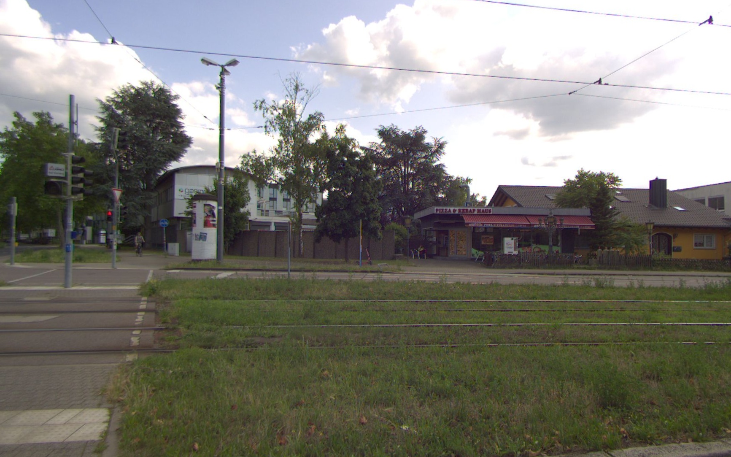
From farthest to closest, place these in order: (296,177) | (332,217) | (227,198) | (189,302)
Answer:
(227,198) > (296,177) > (332,217) > (189,302)

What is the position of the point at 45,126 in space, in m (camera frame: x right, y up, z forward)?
(-30.11, 9.20, 40.26)

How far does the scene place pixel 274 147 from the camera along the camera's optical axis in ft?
107

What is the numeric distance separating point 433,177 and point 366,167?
28847mm

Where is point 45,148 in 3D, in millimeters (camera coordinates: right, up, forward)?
(-28501, 6827, 38093)

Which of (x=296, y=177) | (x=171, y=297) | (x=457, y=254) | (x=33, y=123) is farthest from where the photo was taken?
(x=33, y=123)

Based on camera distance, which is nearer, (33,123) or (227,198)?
(227,198)

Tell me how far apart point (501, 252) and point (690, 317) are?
62.0 feet

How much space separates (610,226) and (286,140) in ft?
92.4

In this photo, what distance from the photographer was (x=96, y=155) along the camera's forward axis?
4509 centimetres

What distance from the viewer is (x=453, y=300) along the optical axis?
9.94m

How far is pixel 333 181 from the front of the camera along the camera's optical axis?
27.6m

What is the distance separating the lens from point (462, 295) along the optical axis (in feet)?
35.8

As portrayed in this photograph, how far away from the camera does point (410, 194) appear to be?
56.0m

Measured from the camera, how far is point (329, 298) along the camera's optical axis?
33.1 feet

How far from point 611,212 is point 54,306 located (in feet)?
110

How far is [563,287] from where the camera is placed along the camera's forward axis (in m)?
11.8

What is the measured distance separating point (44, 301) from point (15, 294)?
1726 millimetres

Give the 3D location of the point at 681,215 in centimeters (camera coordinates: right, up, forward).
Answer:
(2794, 113, 3570)

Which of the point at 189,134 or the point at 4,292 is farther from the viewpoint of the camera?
the point at 189,134

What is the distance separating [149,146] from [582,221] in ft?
136

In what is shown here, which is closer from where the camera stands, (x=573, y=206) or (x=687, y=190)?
(x=573, y=206)

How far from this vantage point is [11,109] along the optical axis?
37.8 meters
